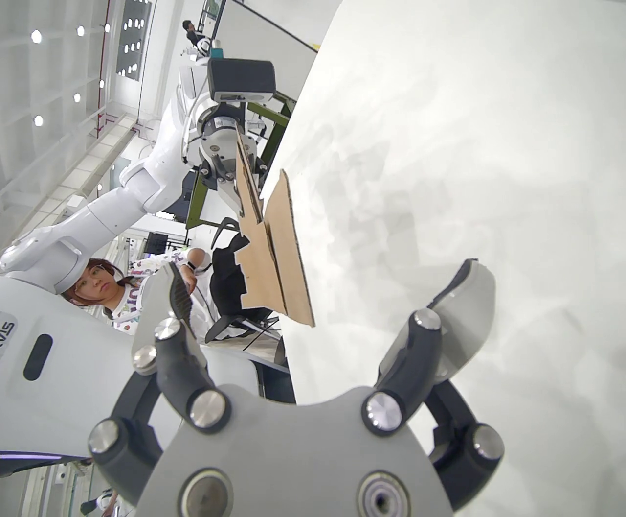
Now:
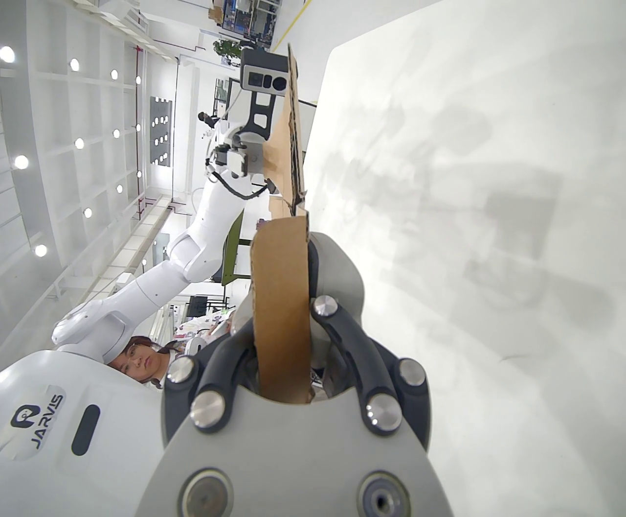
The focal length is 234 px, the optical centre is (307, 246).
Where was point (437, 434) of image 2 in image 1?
hidden
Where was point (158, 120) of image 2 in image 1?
[132, 23]
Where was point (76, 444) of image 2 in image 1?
[28, 370]
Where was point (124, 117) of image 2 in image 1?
[93, 12]
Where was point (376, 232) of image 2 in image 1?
[349, 209]
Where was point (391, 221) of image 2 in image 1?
[365, 202]
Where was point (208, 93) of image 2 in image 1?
[195, 3]
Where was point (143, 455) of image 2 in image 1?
[95, 383]
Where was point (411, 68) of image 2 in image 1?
[419, 51]
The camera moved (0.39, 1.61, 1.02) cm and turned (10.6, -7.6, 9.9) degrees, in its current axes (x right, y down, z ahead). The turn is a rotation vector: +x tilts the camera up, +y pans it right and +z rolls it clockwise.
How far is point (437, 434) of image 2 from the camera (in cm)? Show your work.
Match in image 1: hidden, so can't triangulate
Estimated depth ~ 23.2 cm
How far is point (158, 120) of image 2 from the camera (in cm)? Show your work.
Match in image 1: (132, 23)
Lens distortion: too large to triangulate
Estimated depth ~ 586.7 cm
